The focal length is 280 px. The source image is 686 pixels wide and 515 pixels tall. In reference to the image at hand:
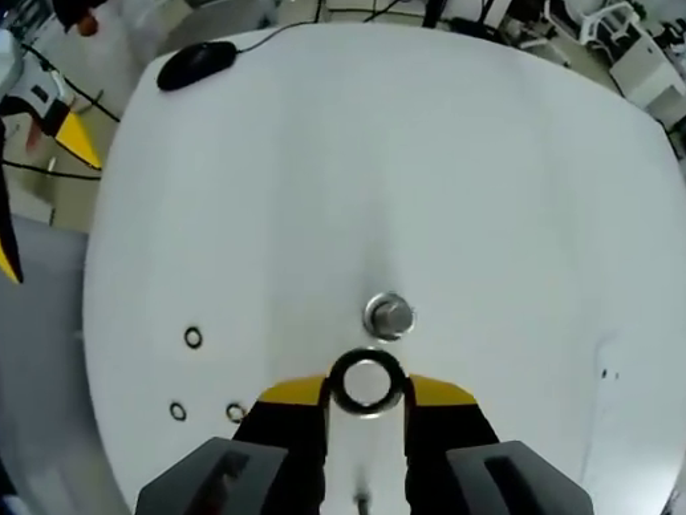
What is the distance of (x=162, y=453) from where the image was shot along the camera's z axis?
179 millimetres

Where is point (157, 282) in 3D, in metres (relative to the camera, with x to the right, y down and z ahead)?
(-0.168, 0.022, 0.214)

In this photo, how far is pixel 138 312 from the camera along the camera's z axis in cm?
20.8

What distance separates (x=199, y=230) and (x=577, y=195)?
40.0cm

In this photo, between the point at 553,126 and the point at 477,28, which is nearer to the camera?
the point at 553,126

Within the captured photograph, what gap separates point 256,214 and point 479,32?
1.856 metres

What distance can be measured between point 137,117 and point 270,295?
296mm

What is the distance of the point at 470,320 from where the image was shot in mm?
210

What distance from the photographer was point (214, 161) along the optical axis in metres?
0.238

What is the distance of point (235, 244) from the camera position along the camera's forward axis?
0.221 m

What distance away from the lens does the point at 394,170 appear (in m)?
0.236

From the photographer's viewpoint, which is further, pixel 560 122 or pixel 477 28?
pixel 477 28

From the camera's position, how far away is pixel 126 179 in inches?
9.28

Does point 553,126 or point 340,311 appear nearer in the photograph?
point 340,311

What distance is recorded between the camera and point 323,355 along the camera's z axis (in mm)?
204

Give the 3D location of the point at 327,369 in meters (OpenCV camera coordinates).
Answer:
(-0.013, 0.085, 0.202)

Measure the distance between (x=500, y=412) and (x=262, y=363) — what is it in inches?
8.19

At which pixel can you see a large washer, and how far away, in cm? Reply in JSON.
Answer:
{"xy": [366, 353], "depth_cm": 12.5}
